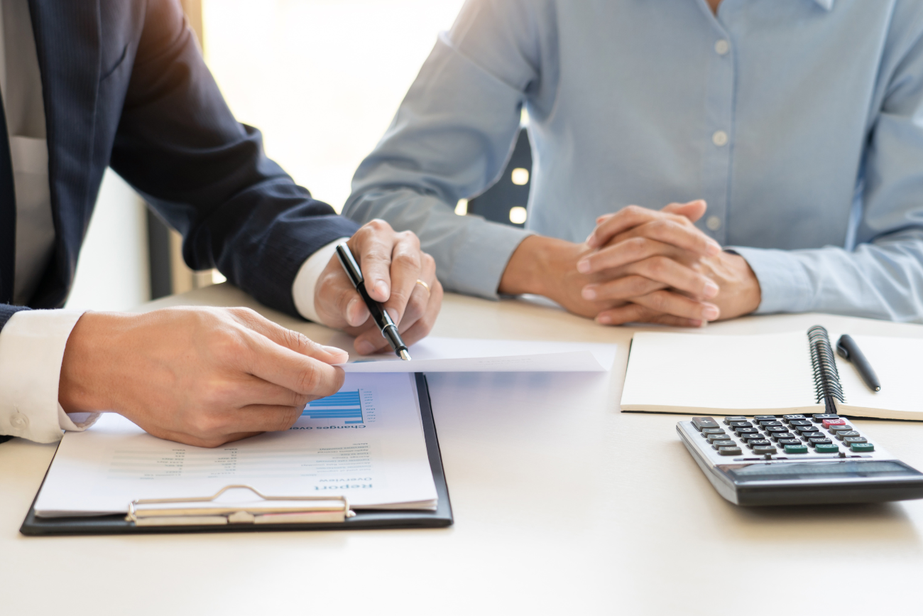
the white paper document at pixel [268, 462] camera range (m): 0.58
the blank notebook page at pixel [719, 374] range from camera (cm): 74
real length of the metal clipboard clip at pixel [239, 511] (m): 0.11
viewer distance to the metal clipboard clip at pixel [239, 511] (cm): 53
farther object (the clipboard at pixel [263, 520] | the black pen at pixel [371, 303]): black pen
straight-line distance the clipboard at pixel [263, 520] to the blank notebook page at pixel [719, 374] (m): 0.36
